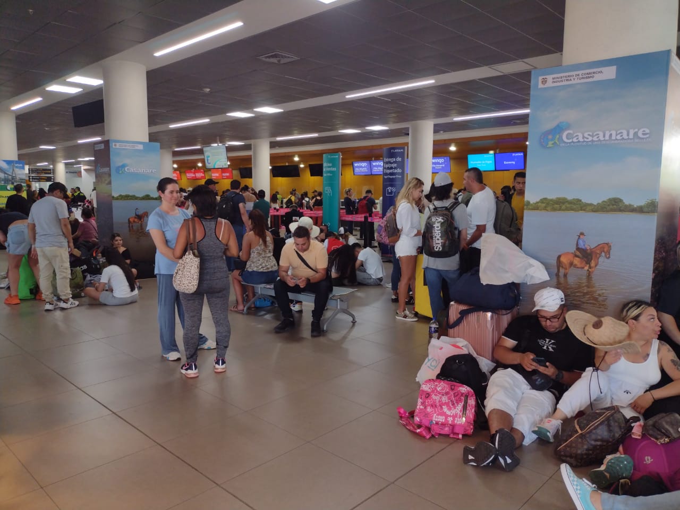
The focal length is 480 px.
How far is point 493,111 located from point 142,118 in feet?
28.4

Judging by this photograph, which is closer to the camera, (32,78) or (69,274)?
(69,274)

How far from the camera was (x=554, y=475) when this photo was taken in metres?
2.62

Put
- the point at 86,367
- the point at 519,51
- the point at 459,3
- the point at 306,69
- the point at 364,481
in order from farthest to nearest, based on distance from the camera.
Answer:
the point at 306,69, the point at 519,51, the point at 459,3, the point at 86,367, the point at 364,481

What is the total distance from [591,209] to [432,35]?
4.32 metres

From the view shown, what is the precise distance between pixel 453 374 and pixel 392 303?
11.6 feet

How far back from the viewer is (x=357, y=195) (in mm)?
24594

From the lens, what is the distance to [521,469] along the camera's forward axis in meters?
2.68

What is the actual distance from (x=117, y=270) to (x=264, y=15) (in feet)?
12.7

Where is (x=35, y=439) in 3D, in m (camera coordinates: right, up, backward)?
(-1.86, -1.13, -2.94)

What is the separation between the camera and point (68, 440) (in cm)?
292

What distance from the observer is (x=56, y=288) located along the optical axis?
6.72 metres

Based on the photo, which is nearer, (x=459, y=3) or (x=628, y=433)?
(x=628, y=433)

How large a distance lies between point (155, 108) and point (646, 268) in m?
12.2

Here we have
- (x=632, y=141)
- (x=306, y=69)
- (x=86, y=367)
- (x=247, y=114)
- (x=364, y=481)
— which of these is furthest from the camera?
(x=247, y=114)

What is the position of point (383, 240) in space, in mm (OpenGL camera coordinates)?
(676, 217, -7418)

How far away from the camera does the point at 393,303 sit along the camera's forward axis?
22.3 feet

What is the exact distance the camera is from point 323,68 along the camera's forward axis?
8508 mm

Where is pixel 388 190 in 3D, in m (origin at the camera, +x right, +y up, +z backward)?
(1.19, 1.57, -11.81)

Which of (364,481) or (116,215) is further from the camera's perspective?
(116,215)

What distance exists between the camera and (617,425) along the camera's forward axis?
8.60 feet

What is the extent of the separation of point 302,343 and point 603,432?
292 centimetres

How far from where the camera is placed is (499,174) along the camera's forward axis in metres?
18.6
